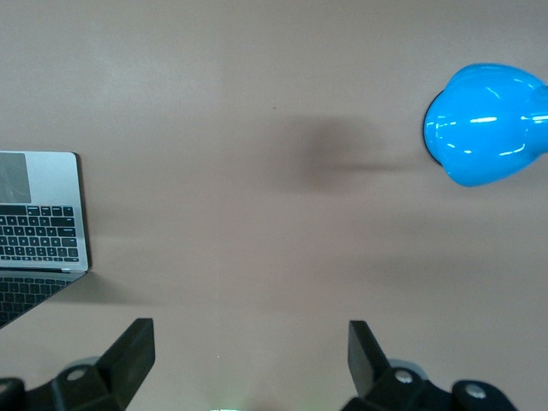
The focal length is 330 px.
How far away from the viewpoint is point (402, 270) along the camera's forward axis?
58.2 centimetres

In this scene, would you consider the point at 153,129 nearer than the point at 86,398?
No

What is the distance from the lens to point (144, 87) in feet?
1.72

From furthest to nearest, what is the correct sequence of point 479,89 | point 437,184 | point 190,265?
point 190,265 > point 437,184 > point 479,89

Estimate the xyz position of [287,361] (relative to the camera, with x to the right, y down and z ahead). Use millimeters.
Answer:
(21, 294, 626)

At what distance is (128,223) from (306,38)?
424mm

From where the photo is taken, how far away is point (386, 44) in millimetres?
505

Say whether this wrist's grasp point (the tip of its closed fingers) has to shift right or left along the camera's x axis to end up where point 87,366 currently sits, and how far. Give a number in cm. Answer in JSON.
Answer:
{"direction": "left", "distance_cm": 5.3}

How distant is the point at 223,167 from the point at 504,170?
38.8 centimetres

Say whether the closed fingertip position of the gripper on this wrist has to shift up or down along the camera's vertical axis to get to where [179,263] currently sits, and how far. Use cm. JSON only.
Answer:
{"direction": "down", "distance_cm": 4.0}

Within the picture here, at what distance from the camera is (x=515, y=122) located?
11.23 inches

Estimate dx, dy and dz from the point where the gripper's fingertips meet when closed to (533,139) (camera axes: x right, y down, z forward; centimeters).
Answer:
(23.0, -11.7, 11.6)

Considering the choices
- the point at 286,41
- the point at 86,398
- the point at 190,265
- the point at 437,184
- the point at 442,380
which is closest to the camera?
the point at 86,398

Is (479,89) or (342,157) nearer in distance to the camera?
(479,89)

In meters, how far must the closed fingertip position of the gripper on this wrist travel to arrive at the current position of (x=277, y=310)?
0.46

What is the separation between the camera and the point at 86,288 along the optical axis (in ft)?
1.97

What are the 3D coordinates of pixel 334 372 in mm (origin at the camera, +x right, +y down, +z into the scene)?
(111, 318, 630)

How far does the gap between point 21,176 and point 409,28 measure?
26.35 inches

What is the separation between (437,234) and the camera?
567 millimetres

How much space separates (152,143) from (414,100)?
42.7 cm

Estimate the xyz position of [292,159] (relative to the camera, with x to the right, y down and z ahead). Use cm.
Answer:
(2.7, -7.7, 54.5)

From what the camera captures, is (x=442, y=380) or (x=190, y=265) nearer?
(x=190, y=265)

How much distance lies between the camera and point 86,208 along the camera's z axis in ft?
1.87

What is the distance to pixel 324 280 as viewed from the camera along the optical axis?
1.933ft

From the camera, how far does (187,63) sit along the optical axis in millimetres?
516

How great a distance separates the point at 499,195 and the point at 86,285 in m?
0.74

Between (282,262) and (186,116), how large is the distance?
0.29 meters
